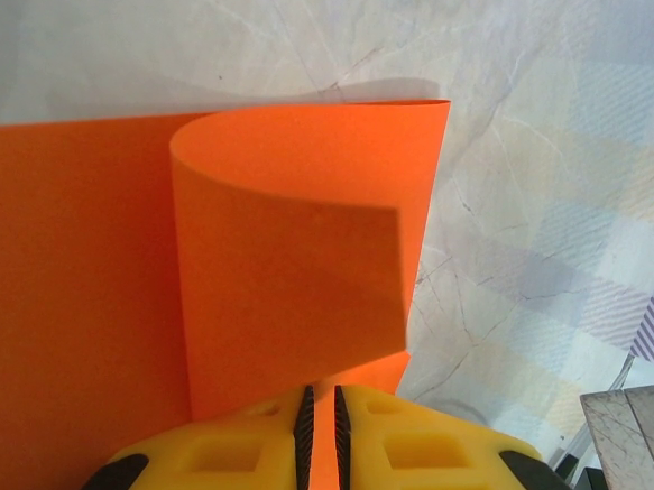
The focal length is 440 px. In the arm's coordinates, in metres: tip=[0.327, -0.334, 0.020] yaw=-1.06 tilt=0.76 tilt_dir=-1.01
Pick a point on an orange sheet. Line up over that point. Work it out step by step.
Orange sheet: at (296, 224)
Spot straight below the gripper: (320, 406)
Offset right in the picture ~ -0.006 m
Offset up in the picture ~ 0.044 m
Picture right, in the arm's axes = (cos(yaw), sin(yaw)) = (cos(-1.06), sin(-1.06)) = (0.489, -0.872)
Picture up, in the arm's axes = (-sin(yaw), cos(yaw)) = (0.872, 0.489)
Move = offset right * picture right + offset up * picture up = -0.006 * (0.489, -0.872) + 0.044 * (0.872, 0.489) = (0.035, 0.027) m
Goal = tip + move = (0.327, -0.334) + (0.035, 0.027) = (0.362, -0.307) m
Length of the move = sqrt(0.035**2 + 0.027**2) = 0.044 m
Lined up before moving (within 0.02 m)? 0.044 >= 0.02, so no
